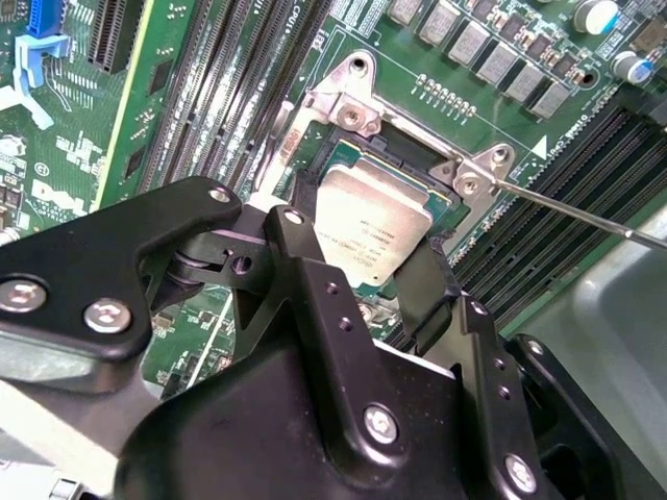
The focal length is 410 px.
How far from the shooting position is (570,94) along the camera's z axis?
0.415 ft

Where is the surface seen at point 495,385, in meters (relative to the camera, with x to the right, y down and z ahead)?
(0.035, 0.029, 0.087)

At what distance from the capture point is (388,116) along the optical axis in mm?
129

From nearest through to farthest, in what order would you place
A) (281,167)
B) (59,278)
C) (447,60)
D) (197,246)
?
1. (59,278)
2. (197,246)
3. (447,60)
4. (281,167)

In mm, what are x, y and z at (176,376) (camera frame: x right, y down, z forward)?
(-82, 68, 215)

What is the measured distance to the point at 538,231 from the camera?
154 mm

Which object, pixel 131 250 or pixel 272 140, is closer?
pixel 131 250

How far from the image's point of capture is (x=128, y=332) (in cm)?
6.0

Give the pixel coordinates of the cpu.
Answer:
(370, 223)

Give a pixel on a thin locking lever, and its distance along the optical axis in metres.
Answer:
(584,214), 0.104 metres

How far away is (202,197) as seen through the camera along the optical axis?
100 mm

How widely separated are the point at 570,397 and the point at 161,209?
106 mm

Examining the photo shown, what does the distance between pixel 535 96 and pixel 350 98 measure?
5.6 cm

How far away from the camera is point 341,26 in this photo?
11.8 cm

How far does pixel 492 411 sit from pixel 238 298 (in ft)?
0.217

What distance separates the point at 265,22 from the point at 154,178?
2.58 inches

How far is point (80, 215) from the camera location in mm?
160

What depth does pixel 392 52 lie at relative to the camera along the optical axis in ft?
0.400

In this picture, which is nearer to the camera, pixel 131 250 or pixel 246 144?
pixel 131 250
